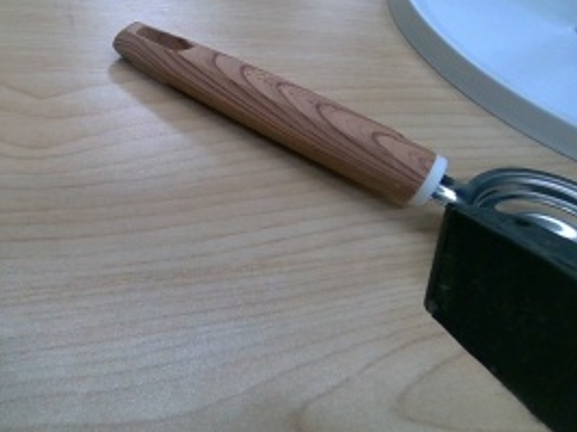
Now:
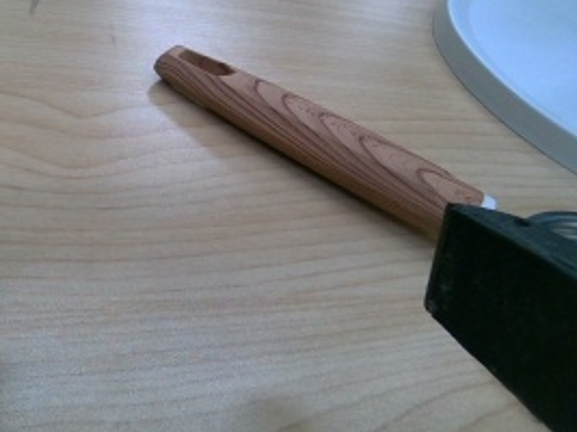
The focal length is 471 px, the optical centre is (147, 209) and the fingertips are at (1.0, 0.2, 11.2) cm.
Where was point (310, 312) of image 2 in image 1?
[273, 276]
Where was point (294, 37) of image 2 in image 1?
[252, 11]
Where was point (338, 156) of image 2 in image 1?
[296, 124]
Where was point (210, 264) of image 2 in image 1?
[175, 235]
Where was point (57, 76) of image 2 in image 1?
[15, 58]
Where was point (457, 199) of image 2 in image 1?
[410, 163]
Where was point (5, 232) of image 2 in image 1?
out of view
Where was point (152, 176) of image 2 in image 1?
[115, 152]
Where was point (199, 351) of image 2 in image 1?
[167, 319]
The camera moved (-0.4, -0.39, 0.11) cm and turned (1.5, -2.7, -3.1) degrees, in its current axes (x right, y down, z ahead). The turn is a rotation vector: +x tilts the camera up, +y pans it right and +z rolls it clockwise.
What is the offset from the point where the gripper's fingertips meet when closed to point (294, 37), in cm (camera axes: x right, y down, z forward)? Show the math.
In image 1: (252, 11)
Lens distortion: small
Without the rotation = (252, 11) rotated by (-1.5, 2.7, 3.1) degrees = (285, 30)
Parallax in x = 285 − 294 = -9 px, too small to triangulate
Estimated depth ≈ 22.4 cm
Right of the camera = (x − centre x) × depth ÷ focal length = (294 − 147) × 22.4 ÷ 471 = 7.0 cm
Down from the camera = (y − centre y) × depth ÷ focal length = (37 − 209) × 22.4 ÷ 471 = -8.2 cm
From the fingertips = (right, down, depth) − fingertips = (7.0, -8.2, 22.4) − (1.0, 0.2, 11.2) = (6.0, -8.4, 11.2) cm
Would closing now pinch that exact spot? no
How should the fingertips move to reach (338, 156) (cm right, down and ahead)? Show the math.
In image 1: (296, 124)
Lens distortion: small
Without the rotation = (296, 124) rotated by (-1.5, 2.7, 3.1) degrees = (324, 144)
Parallax in x = 324 − 338 = -14 px
Pixels from centre = 324 − 147 = 177 px
Depth = (focal length × move right − pixels from centre × move ahead) ÷ parallax = (471 × (-0.4) − 177 × 0.11) ÷ (-14) = (-188.4 − 19.47) ÷ (-14) = -207.87 ÷ (-14) = 14.8 cm
Right of the camera = (x − centre x) × depth ÷ focal length = (338 − 147) × 14.8 ÷ 471 = 6.0 cm
Down from the camera = (y − centre y) × depth ÷ focal length = (156 − 209) × 14.8 ÷ 471 = -1.7 cm
From the fingertips = (right, down, depth) − fingertips = (6.0, -1.7, 14.8) − (1.0, 0.2, 11.2) = (5.0, -1.9, 3.6) cm
Would closing now pinch that exact spot? no
